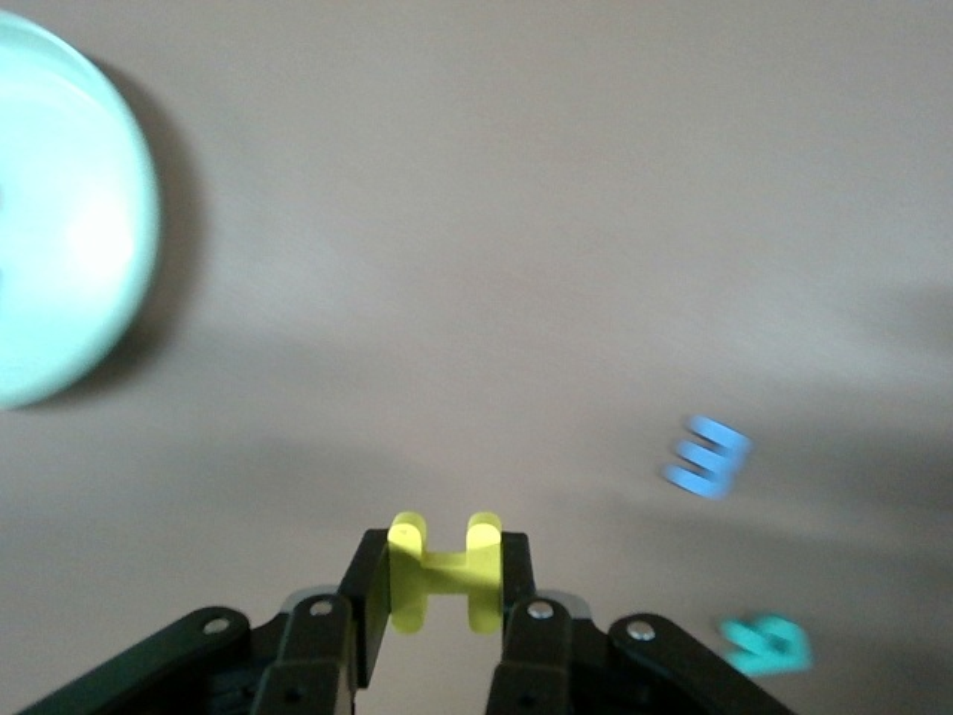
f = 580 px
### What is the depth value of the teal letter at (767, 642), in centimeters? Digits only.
28.2

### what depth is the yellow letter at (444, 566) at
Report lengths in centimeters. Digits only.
14.3

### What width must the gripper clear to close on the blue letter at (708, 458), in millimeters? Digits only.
33

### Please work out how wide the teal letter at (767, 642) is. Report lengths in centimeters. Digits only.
3.7

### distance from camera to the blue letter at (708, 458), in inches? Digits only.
11.2

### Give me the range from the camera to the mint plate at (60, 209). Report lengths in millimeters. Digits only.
305

